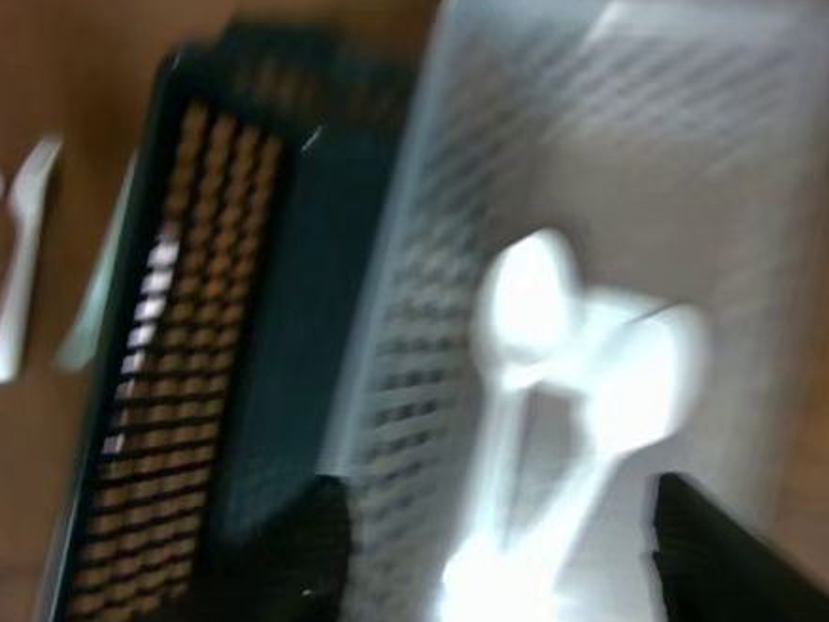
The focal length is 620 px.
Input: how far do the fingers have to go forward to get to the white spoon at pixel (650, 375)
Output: 14.8 cm
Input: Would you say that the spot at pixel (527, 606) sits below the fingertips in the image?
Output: yes
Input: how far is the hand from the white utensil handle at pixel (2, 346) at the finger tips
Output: 43.2 cm
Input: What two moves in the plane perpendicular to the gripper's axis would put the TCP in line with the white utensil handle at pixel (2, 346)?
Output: left: 31.7 cm and down: 11.9 cm
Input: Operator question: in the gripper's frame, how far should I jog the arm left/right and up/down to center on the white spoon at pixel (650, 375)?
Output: right: 6.5 cm and down: 6.3 cm
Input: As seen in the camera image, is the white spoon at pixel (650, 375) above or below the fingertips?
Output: above
